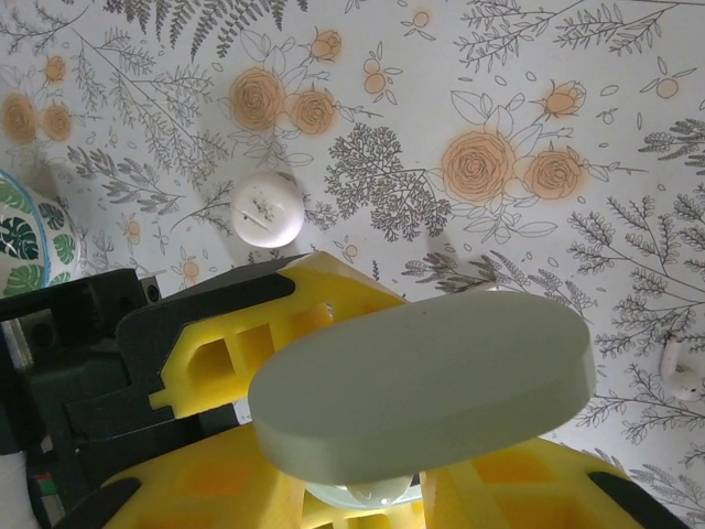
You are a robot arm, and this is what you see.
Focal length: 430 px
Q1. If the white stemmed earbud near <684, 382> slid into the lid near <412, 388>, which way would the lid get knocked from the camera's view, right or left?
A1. left

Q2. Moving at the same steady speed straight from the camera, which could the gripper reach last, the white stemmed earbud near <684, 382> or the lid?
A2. the white stemmed earbud

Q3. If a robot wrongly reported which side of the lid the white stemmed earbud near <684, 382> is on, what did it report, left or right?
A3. left

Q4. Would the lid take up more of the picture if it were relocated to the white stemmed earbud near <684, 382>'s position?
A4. no

